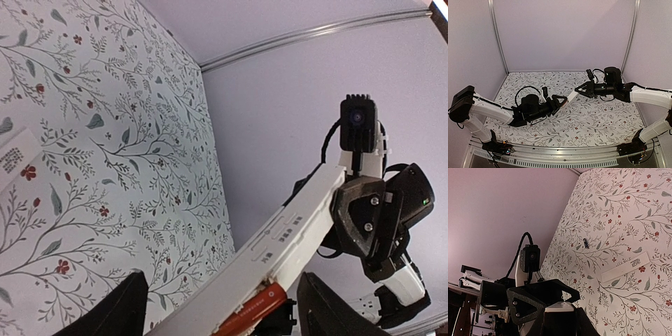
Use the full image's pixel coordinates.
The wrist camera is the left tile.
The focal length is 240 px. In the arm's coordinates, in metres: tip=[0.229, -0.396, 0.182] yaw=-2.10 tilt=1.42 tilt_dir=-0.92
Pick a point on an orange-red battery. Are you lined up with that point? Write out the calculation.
Orange-red battery: pixel (255, 308)
Going straight down, the gripper lands at: (222, 287)
Offset right in the image ≈ 0.003 m
Offset up in the image ≈ -0.010 m
Image right, in the arm's axes = (cos(yaw), sin(yaw)) = (cos(-2.10), sin(-2.10)) = (-0.505, -0.863)
Image up, in the arm's axes = (-sin(yaw), cos(yaw)) = (0.863, -0.505)
Move = offset right × image right + offset up × image up = 0.003 × (-0.505, -0.863) + (-0.010) × (0.863, -0.505) = (-0.010, 0.002) m
Target = tip + move = (0.229, -0.396) + (-0.010, 0.002) = (0.219, -0.394) m
Length of the move = √((-0.010)² + 0.002²) = 0.010 m
Lined up (within 0.02 m)? 0.010 < 0.02, so yes
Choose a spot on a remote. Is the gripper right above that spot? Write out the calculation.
Remote: pixel (287, 238)
Going straight down, the gripper lands at: (222, 287)
Offset right in the image ≈ 0.010 m
Offset up in the image ≈ 0.023 m
Image right, in the arm's axes = (cos(yaw), sin(yaw)) = (cos(-2.10), sin(-2.10)) = (-0.505, -0.863)
Image up, in the arm's axes = (-sin(yaw), cos(yaw)) = (0.863, -0.505)
Move = offset right × image right + offset up × image up = 0.010 × (-0.505, -0.863) + 0.023 × (0.863, -0.505) = (0.015, -0.020) m
Target = tip + move = (0.229, -0.396) + (0.015, -0.020) = (0.244, -0.416) m
Length of the move = √(0.015² + (-0.020)²) = 0.025 m
Lined up (within 0.02 m)? 0.025 ≥ 0.02, so no
